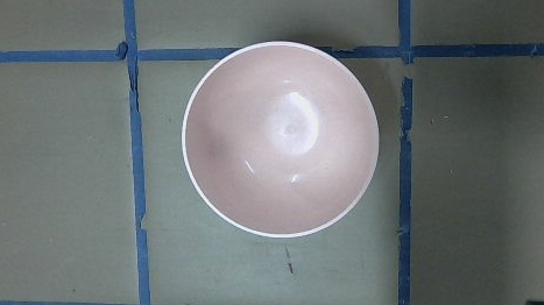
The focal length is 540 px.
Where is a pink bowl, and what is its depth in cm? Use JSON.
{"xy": [280, 122], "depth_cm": 46.6}
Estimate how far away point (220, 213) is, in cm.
41.5
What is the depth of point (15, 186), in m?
0.500
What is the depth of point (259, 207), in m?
0.441
